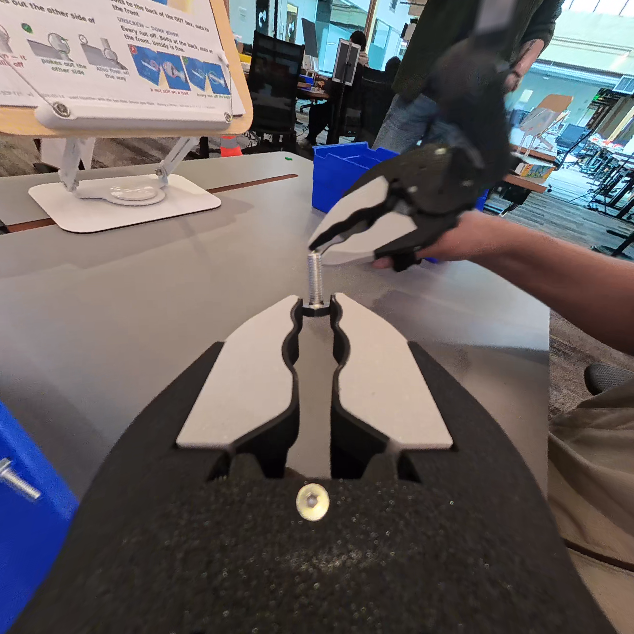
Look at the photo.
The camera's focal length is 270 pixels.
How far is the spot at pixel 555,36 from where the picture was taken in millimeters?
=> 4627
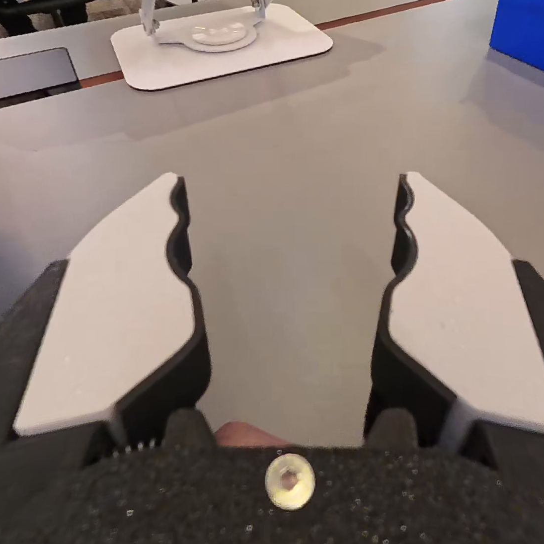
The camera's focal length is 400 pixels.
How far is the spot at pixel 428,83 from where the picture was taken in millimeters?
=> 351
